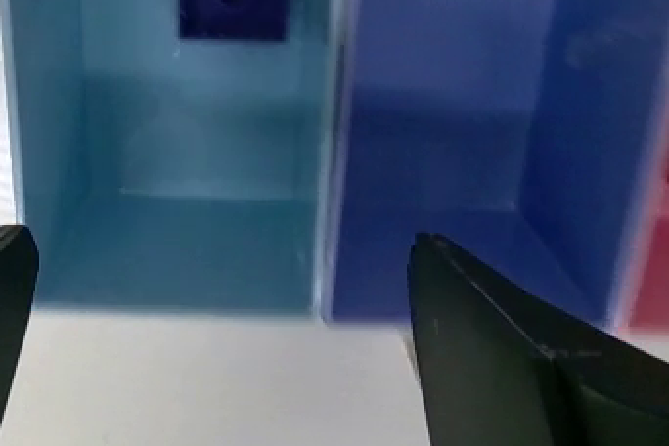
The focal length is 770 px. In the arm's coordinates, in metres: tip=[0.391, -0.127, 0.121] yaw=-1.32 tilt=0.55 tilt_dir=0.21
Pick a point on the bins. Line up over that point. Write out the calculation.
Bins: at (184, 223)
Where the gripper would land: (218, 112)
Gap right in the image ≈ -0.011 m
Gap up in the image ≈ -0.030 m
Image right, in the arm's axes = (cos(yaw), sin(yaw)) = (cos(-1.32), sin(-1.32)) = (0.248, -0.969)
Image up, in the arm's axes = (-sin(yaw), cos(yaw)) = (0.969, 0.248)
Move = gap right × image right + gap up × image up = -0.011 × (0.248, -0.969) + (-0.030) × (0.969, 0.248) = (-0.032, 0.003) m
New position = tip + move = (0.391, -0.127) + (-0.032, 0.003) = (0.359, -0.124) m
Length of the move = √((-0.032)² + 0.003²) = 0.032 m
Lined up before moving (within 0.02 m)? 0.032 ≥ 0.02, so no
